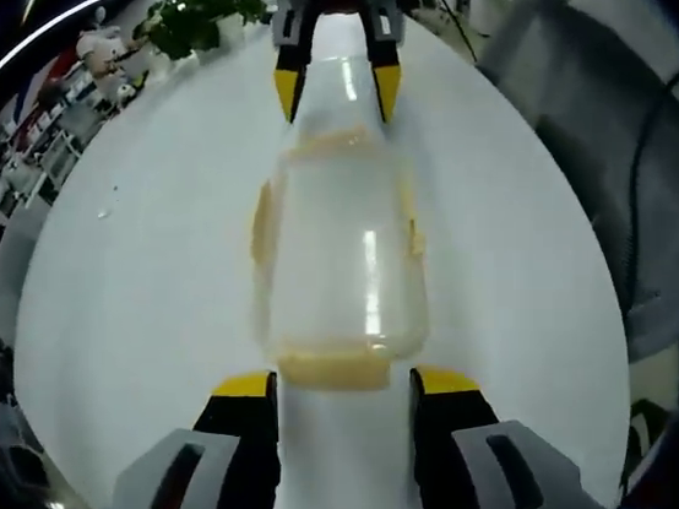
The spot at (367,301) appears at a camera distance of 0.163 m.
The spot at (152,326) appears at a camera distance of 0.181 m.
The spot at (496,168) appears at a camera distance of 0.193 m.
